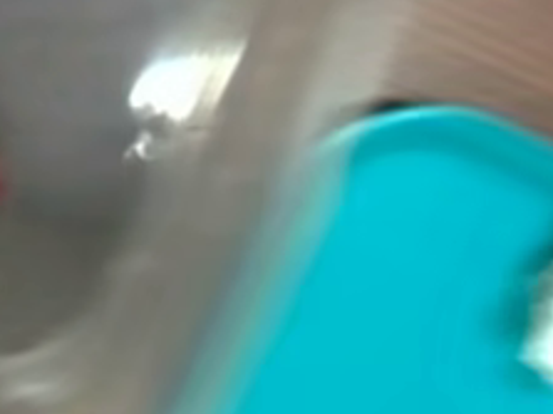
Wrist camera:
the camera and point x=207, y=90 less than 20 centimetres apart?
no

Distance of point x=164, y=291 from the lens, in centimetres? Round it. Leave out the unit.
27

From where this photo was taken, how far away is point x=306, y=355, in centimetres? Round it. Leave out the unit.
28

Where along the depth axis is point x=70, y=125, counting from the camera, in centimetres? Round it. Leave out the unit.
25

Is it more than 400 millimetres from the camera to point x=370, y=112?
no

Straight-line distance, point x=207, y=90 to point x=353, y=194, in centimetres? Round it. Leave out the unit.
6

